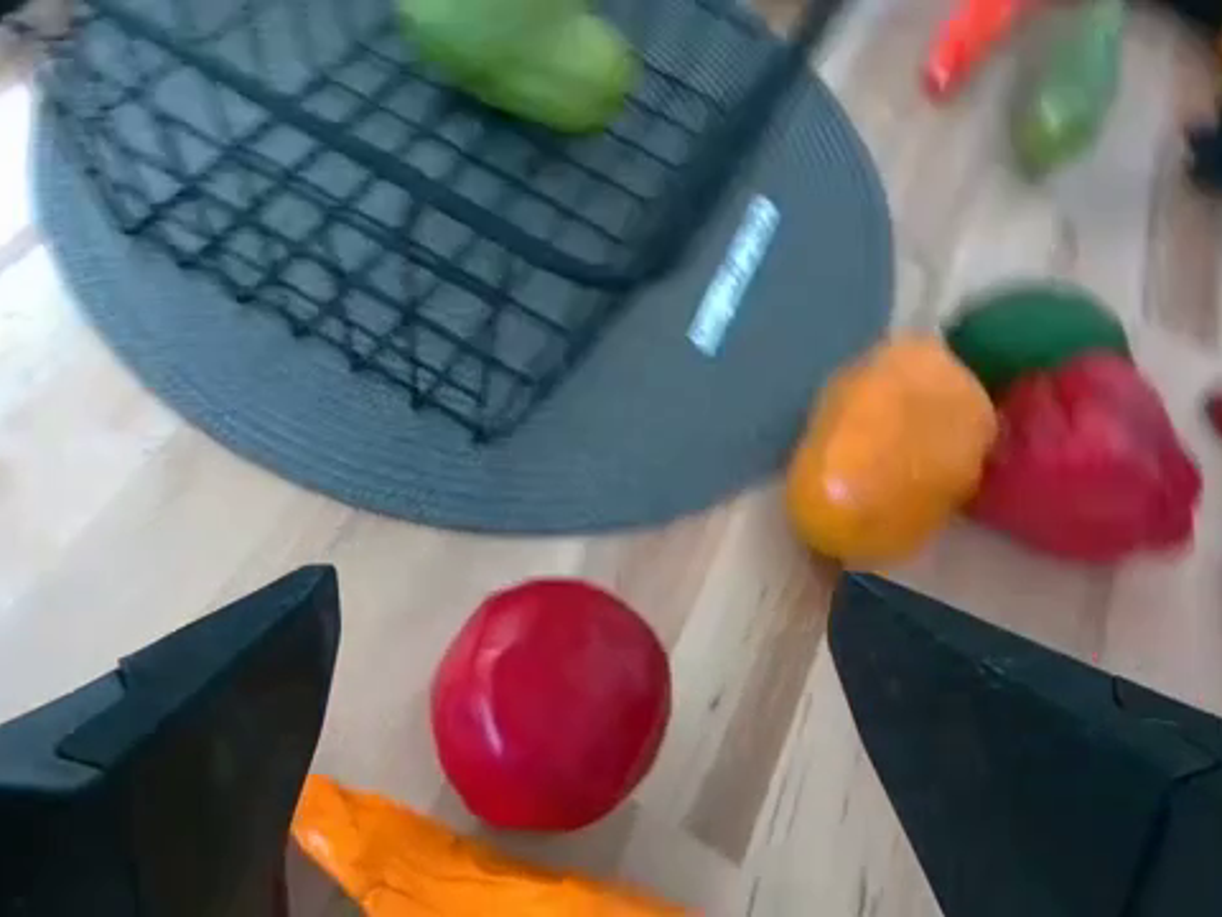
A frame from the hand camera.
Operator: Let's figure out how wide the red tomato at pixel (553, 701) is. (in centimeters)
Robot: about 6 cm
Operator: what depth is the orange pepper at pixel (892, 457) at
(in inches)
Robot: about 10 in
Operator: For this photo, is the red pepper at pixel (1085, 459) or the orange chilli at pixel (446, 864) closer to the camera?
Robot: the orange chilli
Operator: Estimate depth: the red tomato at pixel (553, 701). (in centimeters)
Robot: about 20 cm
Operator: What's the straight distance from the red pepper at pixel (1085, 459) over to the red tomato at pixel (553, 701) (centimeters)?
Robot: about 21 cm
